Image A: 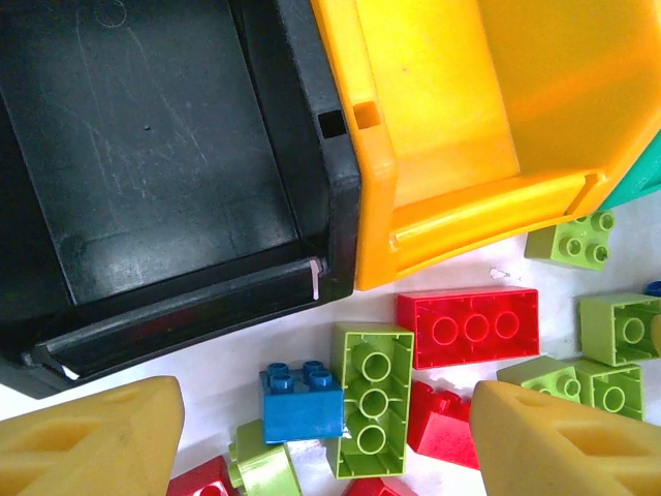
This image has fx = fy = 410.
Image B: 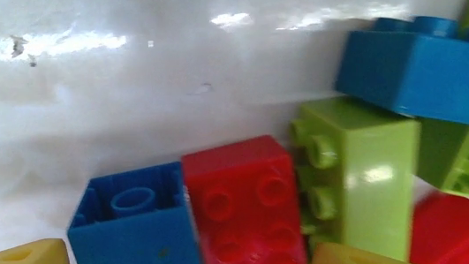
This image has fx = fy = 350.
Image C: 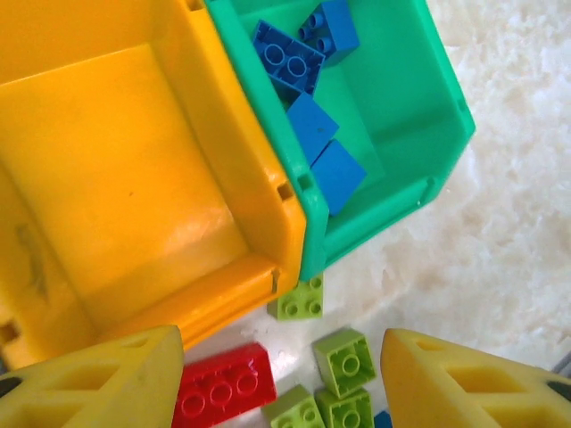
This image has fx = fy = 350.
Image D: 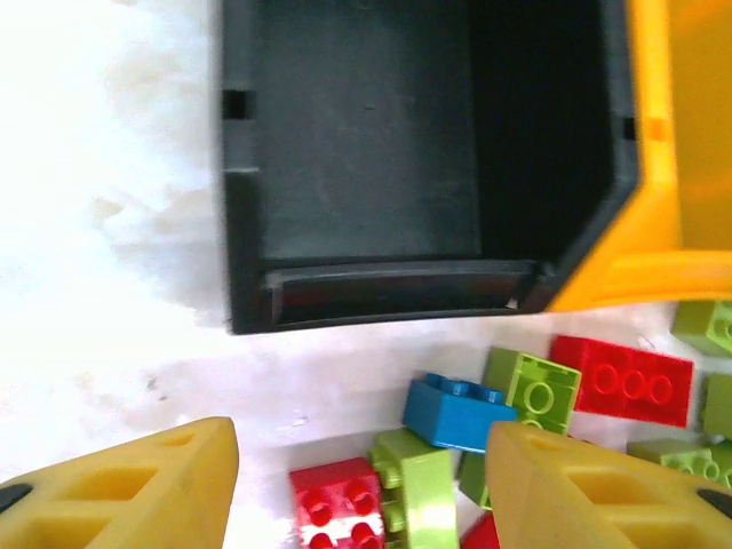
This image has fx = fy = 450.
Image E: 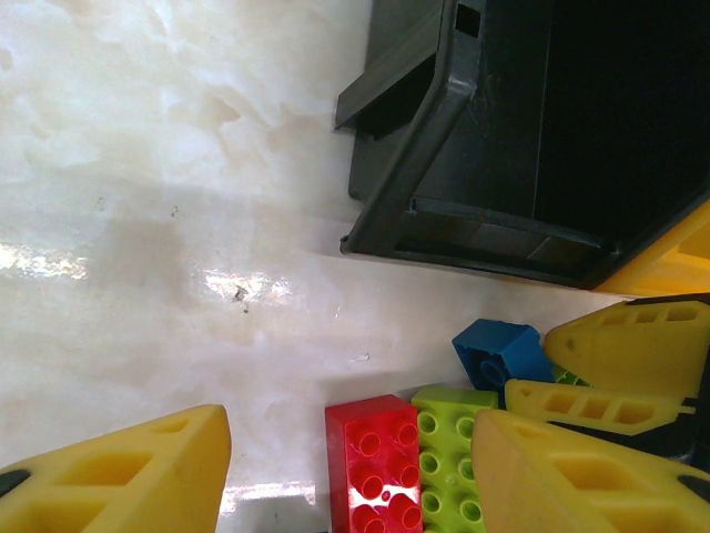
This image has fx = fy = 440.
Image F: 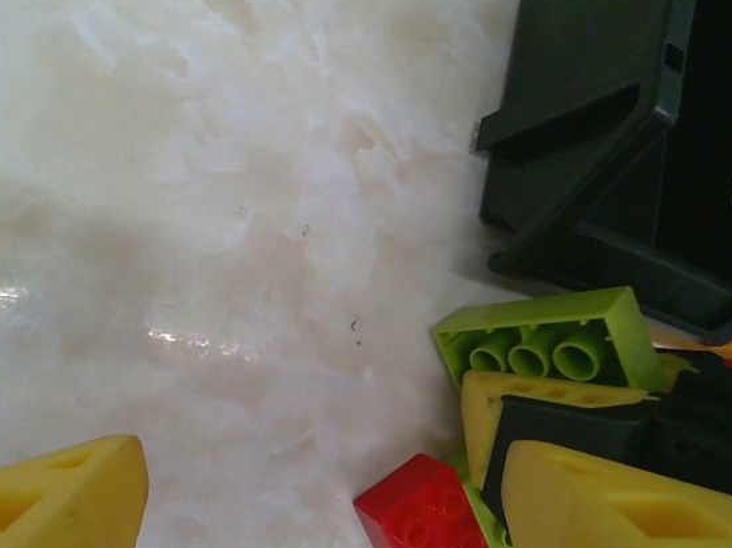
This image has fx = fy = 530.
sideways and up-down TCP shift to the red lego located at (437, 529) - Right: 4 cm; down: 8 cm.
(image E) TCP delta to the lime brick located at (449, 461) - Right: 4 cm; down: 7 cm; forward: 5 cm.
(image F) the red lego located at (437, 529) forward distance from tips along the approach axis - 5 cm.
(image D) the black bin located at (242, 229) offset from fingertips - Left: 3 cm; up: 3 cm; forward: 4 cm.
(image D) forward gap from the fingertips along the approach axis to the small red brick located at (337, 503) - 4 cm.
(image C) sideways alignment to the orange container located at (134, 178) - Left: 9 cm.
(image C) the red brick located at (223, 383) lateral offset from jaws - Left: 3 cm.
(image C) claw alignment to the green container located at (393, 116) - Right: 7 cm; up: 3 cm.
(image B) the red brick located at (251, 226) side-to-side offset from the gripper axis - Right: 2 cm.
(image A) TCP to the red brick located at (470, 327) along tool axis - 9 cm.
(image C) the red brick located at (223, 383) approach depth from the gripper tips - 7 cm.
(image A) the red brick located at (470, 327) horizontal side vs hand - Right.
